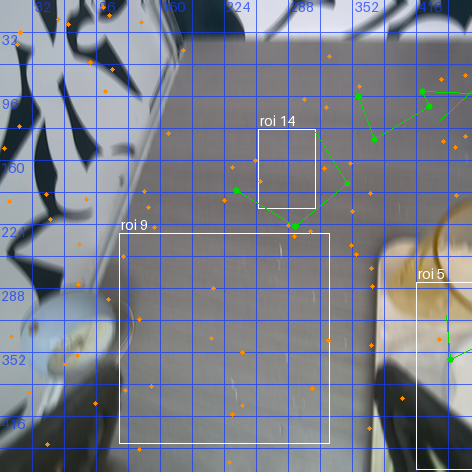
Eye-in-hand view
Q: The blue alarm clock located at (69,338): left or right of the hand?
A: left
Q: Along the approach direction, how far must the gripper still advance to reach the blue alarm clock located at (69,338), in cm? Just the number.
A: 13.1
